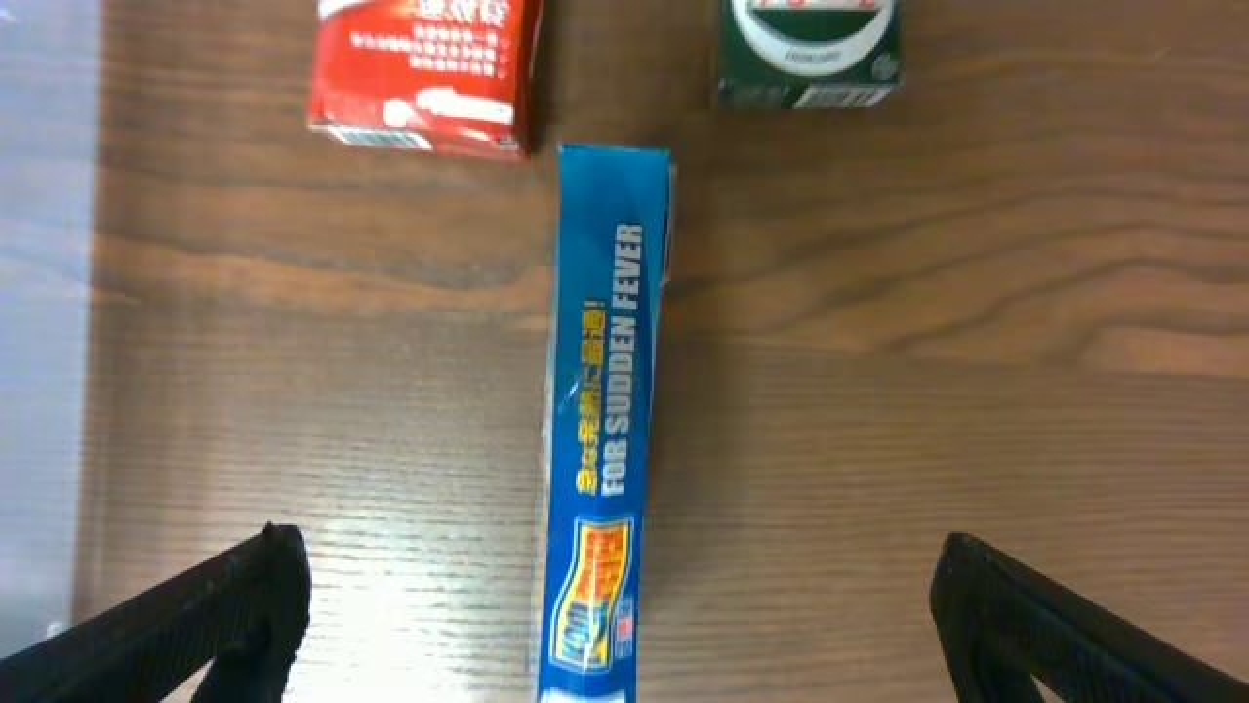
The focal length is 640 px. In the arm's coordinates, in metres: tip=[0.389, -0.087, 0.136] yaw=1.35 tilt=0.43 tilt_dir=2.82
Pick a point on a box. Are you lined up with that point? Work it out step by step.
Box: at (808, 49)
Spot straight below the gripper: (609, 511)
Gap right in the image ≈ 0.068 m
Gap up in the image ≈ 0.137 m
Image right, in the arm's axes = (cos(yaw), sin(yaw)) = (cos(1.35), sin(1.35)) = (0.219, 0.976)
Image up, in the arm's axes = (-sin(yaw), cos(yaw)) = (-0.976, 0.219)
Move = gap right × image right + gap up × image up = 0.068 × (0.219, 0.976) + 0.137 × (-0.976, 0.219) = (-0.119, 0.096) m
New position = tip + move = (0.389, -0.087) + (-0.119, 0.096) = (0.270, 0.009) m
Distance to move = √((-0.119)² + 0.096²) = 0.153 m
Lined up (within 0.02 m)? 0.153 ≥ 0.02, so no
